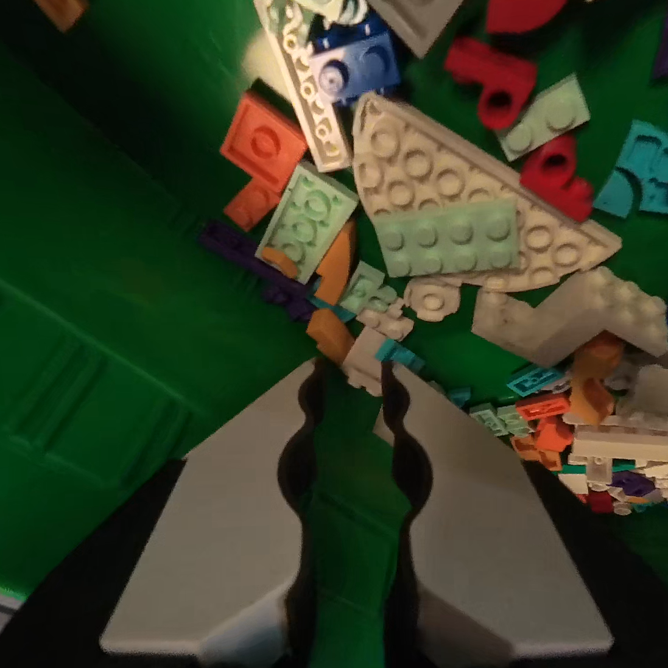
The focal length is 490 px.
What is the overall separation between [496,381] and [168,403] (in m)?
0.101

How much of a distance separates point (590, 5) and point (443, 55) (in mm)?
24

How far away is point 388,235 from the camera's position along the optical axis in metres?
0.119

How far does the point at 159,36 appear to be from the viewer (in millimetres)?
113

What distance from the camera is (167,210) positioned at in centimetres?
13.8

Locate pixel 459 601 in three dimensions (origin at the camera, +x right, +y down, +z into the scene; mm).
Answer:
(18, 38, 63)

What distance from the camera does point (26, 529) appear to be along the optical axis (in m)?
0.094

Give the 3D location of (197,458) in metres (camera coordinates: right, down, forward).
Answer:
(-0.026, 0.025, 0.095)

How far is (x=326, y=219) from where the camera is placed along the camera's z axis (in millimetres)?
128

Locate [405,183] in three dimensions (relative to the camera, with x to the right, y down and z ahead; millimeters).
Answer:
(16, -32, 115)

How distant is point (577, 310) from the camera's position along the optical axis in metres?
0.113

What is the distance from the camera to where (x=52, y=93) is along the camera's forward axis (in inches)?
5.02

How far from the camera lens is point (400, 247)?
4.80 inches

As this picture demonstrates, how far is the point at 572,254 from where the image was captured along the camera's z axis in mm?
114
